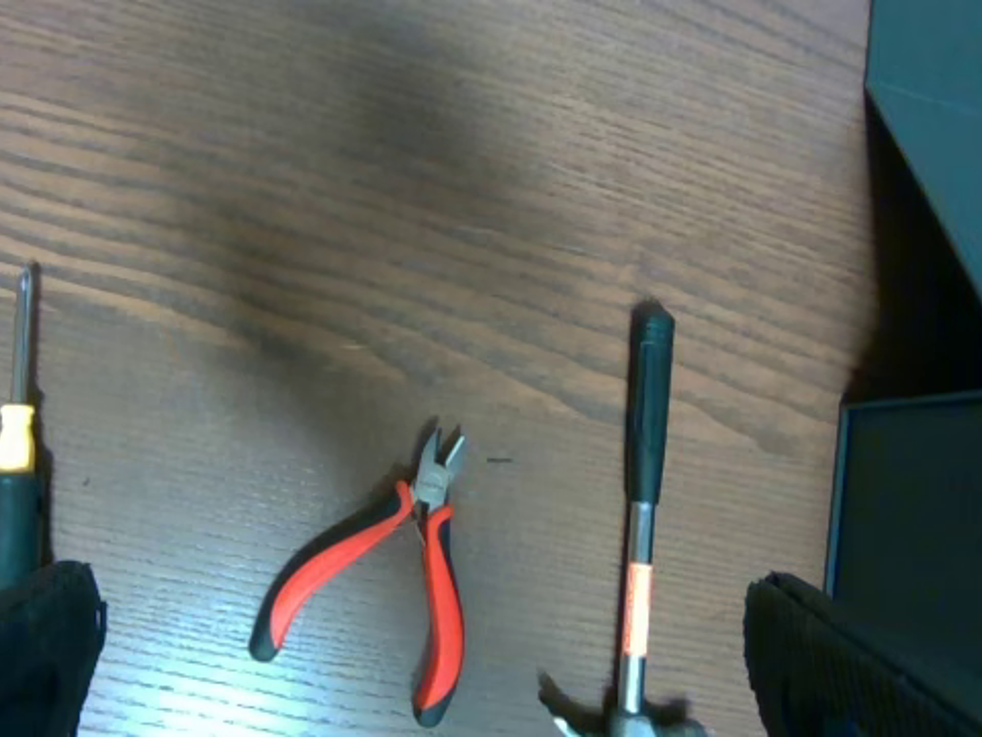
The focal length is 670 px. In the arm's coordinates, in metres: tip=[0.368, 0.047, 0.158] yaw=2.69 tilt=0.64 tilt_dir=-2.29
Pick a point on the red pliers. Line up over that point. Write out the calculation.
Red pliers: pixel (354, 535)
Going straight down, the gripper lands at: (340, 521)
Offset right in the image ≈ 0.006 m
Offset up in the image ≈ -0.005 m
Image right, in the arm's axes = (cos(yaw), sin(yaw)) = (cos(2.69), sin(2.69)) = (-0.900, 0.436)
Image up, in the arm's axes = (-sin(yaw), cos(yaw)) = (-0.436, -0.900)
Move = offset right · image right + offset up · image up = 0.006 · (-0.900, 0.436) + (-0.005) · (-0.436, -0.900) = (-0.003, 0.007) m
Target = tip + move = (0.368, 0.047) + (-0.003, 0.007) = (0.365, 0.054) m
Distance to move = √((-0.003)² + 0.007²) = 0.008 m
Lined up before the move (within 0.02 m)? 0.008 < 0.02, so yes
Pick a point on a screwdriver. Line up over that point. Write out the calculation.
Screwdriver: pixel (15, 488)
Going straight down, the gripper lands at: (340, 521)
Offset right in the image ≈ -0.112 m
Offset up in the image ≈ 0.013 m
Image right, in the arm's axes = (cos(yaw), sin(yaw)) = (cos(2.69), sin(2.69)) = (-0.900, 0.436)
Image up, in the arm's axes = (-sin(yaw), cos(yaw)) = (-0.436, -0.900)
Move = offset right · image right + offset up · image up = -0.112 · (-0.900, 0.436) + 0.013 · (-0.436, -0.900) = (0.095, -0.061) m
Target = tip + move = (0.368, 0.047) + (0.095, -0.061) = (0.463, -0.014) m
Distance to move = √(0.095² + (-0.061)²) = 0.113 m
Lined up before the move (within 0.02 m)? 0.113 ≥ 0.02, so no
